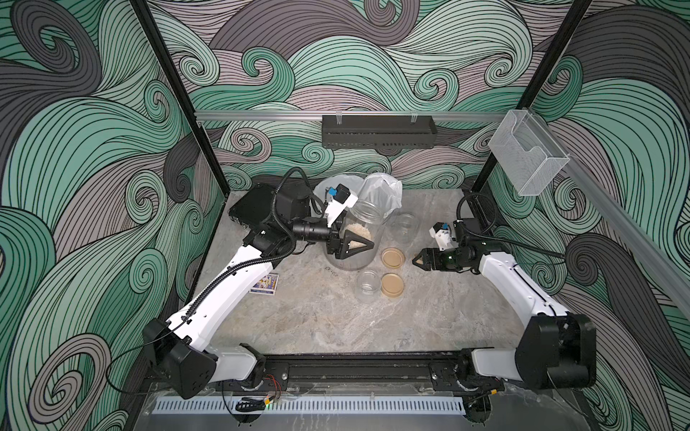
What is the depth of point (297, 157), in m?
1.149
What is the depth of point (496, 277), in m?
0.554
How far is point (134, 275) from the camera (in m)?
0.725
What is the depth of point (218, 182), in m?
1.201
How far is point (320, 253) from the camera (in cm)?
101.8
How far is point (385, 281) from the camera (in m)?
0.932
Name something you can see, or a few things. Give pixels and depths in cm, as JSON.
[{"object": "clear plastic rice jar", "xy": [405, 227], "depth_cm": 99.5}]
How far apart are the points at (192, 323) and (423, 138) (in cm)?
83.4
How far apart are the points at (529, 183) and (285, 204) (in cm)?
74.9
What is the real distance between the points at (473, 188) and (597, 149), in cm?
56.2
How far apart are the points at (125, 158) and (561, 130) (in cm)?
125.7
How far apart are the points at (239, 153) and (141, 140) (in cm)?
40.5
